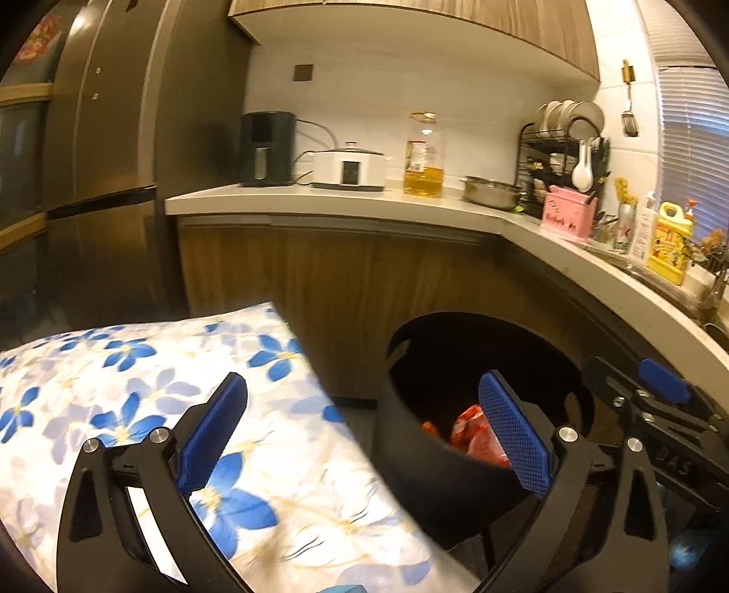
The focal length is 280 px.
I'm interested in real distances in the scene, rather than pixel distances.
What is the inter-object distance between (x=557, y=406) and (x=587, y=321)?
22.6 cm

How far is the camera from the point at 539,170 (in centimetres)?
64.7

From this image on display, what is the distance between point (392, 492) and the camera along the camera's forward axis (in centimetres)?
21.5

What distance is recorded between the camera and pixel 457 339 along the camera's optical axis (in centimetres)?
34.0

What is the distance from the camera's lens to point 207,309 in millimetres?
828

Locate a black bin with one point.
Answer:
(456, 411)

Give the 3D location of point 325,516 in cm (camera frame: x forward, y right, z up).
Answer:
(16.7, -2.8, -16.7)

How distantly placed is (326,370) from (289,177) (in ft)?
2.399

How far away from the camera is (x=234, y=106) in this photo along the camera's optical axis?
0.917 metres

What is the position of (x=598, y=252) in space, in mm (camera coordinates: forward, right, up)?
(569, 655, 128)

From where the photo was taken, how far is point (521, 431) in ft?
0.237

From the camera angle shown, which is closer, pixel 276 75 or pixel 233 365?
pixel 233 365

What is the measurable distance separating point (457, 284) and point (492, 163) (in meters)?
0.758

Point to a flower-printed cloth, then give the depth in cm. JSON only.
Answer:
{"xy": [137, 365], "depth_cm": 27.6}

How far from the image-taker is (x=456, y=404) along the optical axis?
35.2cm

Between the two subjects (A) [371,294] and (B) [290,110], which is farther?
(B) [290,110]

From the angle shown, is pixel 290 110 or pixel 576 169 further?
pixel 290 110

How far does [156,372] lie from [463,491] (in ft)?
1.168

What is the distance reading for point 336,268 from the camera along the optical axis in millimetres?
767
